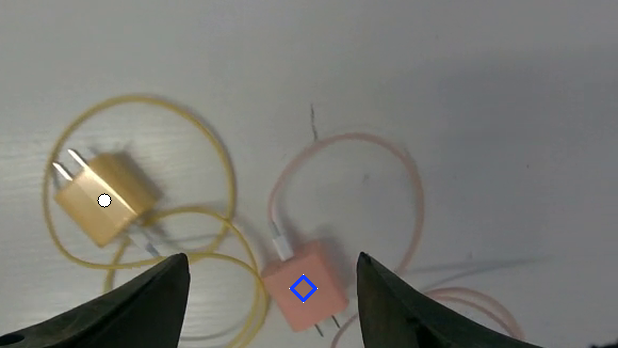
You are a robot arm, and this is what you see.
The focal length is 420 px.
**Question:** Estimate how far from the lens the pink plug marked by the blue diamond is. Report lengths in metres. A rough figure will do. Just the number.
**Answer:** 0.26

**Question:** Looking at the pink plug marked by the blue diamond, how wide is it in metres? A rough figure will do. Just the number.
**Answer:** 0.04

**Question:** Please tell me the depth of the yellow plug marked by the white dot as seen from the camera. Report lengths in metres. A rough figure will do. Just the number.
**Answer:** 0.25

